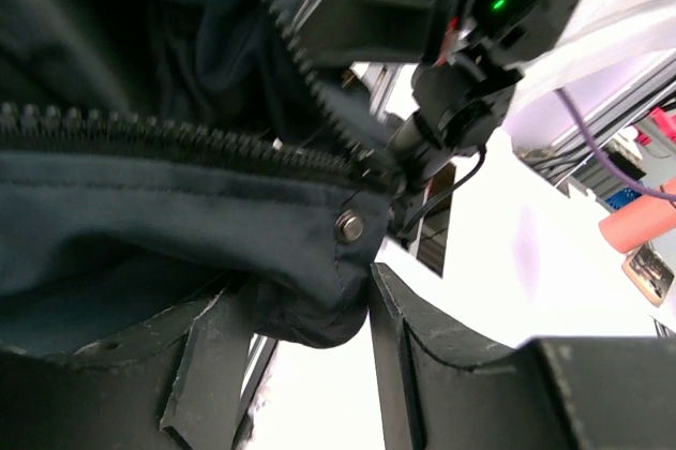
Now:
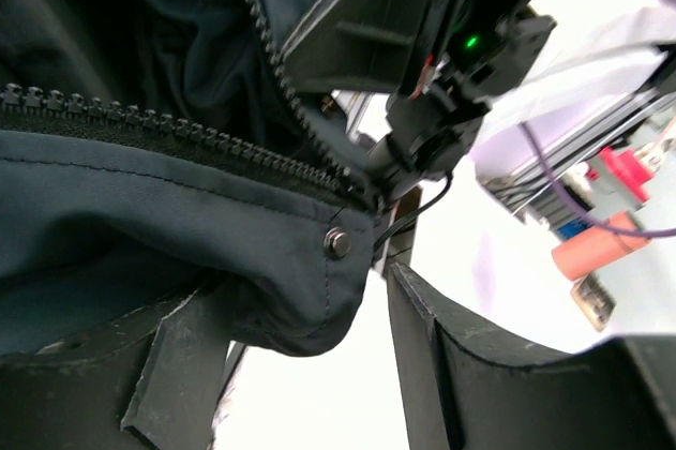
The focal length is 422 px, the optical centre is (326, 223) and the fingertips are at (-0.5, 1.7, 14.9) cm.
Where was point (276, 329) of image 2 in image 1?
[300, 321]
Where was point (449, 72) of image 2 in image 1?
[476, 38]
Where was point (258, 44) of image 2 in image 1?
[267, 19]
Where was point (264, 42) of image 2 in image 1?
[272, 17]
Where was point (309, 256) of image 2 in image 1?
[322, 243]
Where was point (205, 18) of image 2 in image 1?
out of view
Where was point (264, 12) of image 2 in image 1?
out of view
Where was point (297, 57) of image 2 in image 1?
[310, 30]
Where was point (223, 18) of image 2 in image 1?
out of view
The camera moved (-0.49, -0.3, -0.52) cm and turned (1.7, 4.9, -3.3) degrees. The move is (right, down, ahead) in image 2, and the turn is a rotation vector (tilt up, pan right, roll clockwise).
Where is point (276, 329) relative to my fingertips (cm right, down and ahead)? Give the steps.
In image 1: (300, 321)
Lens distortion: small
With the camera's turn undone = (300, 321) rotated by (-1.7, -4.9, 3.3) degrees = (257, 333)
Disparity in x = 257 - 276 = -19 px
Pixels from centre = 257 - 326 = -69 px
Depth = (focal length * move right - pixels from centre * move ahead) / disparity = (422 * (-0.49) - (-69) * (-0.52)) / (-19) = (-206.78 - 35.88) / (-19) = -242.66 / (-19) = 12.8 cm
Right of the camera = (x - centre x) * depth / focal length = (276 - 326) * 12.8 / 422 = -1.5 cm
Down from the camera = (y - centre y) * depth / focal length = (329 - 223) * 12.8 / 422 = 3.2 cm
Offset = (right, down, depth) - fingertips = (-1.5, 3.2, 12.8) - (-0.5, 1.7, 14.9) = (-1.0, 1.5, -2.1) cm
Between the fingers? maybe
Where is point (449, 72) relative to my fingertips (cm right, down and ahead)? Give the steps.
In image 1: (476, 38)
Lens distortion: small
With the camera's turn undone = (476, 38) rotated by (-1.7, -4.9, 3.3) degrees = (444, 65)
Disparity in y = 65 - 72 = -7 px, too small to triangulate
Depth by eye: about 31.4 cm
Right of the camera: about 9.2 cm
Down from the camera: about -11.4 cm
Offset = (right, down, depth) - fingertips = (9.2, -11.4, 31.4) - (-0.5, 1.7, 14.9) = (9.7, -13.1, 16.5) cm
Between the fingers? no
